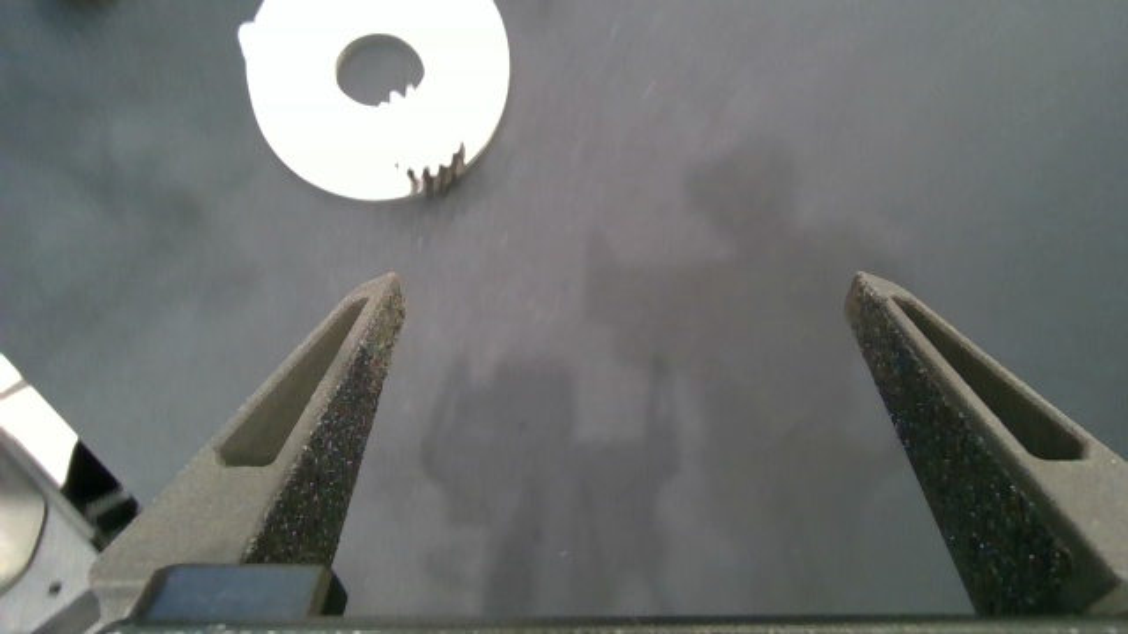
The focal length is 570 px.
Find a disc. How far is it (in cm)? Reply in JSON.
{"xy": [378, 71], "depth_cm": 31.6}
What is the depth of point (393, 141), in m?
0.309
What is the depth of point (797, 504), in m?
0.307
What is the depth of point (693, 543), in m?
0.303
